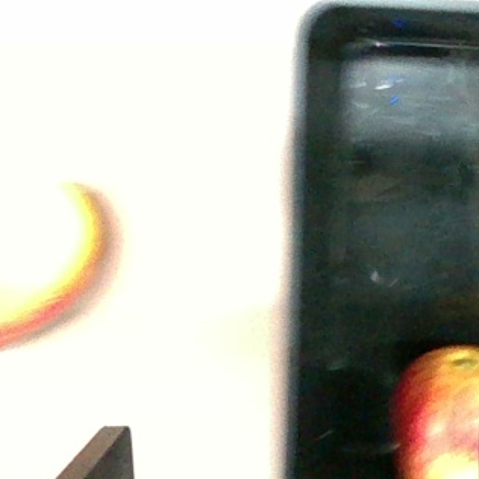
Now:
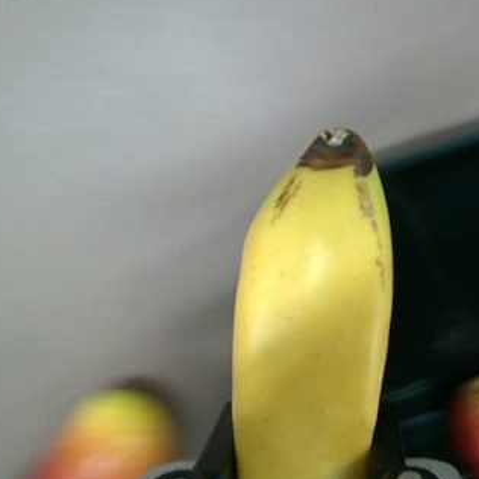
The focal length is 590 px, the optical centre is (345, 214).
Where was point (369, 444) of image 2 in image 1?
on the gripper
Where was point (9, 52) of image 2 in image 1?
out of view
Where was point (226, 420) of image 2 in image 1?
on the gripper
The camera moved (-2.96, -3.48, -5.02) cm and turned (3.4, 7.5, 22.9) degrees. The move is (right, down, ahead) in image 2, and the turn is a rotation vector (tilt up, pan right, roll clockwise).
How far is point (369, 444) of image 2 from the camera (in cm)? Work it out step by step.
Same point in image 1: it moves with the camera, so can't triangulate
Depth ~ 13.7 cm
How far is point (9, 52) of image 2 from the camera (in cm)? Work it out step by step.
Same point in image 1: out of view, so can't triangulate
Depth ~ 30.2 cm
